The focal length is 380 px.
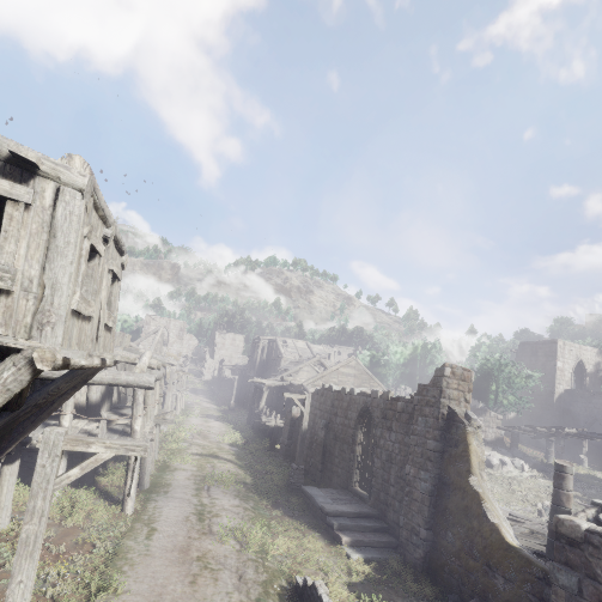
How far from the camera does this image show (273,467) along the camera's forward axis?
21.5 meters

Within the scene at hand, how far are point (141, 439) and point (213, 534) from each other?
13.5ft

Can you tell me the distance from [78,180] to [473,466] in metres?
12.5

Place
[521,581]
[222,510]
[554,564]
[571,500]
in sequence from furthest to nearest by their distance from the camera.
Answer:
[222,510], [571,500], [521,581], [554,564]

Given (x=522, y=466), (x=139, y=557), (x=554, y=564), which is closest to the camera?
(x=554, y=564)

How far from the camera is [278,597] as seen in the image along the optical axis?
367 inches

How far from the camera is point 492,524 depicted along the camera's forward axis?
34.2 feet

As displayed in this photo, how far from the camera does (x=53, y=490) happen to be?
5.26 m

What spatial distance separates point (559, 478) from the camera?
39.3 ft

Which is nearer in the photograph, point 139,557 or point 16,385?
point 16,385

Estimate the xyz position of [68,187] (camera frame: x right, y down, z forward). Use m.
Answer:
(-3.52, -1.69, 5.74)

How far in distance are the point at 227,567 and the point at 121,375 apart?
7.48 m

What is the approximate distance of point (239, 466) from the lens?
2079 cm

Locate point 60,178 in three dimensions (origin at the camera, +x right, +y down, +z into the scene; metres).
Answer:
(-3.62, -1.80, 5.70)

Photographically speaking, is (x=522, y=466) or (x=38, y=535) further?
(x=522, y=466)

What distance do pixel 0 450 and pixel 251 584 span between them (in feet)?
23.6

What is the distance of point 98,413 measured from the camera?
1501 centimetres

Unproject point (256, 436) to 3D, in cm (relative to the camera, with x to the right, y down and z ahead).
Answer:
(-401, 1220, 3312)

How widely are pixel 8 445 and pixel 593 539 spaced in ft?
43.1

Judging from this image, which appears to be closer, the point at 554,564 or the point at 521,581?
the point at 554,564

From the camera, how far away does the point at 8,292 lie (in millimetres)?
5271

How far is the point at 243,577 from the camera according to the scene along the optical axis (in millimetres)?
9823

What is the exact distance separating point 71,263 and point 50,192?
3.64ft
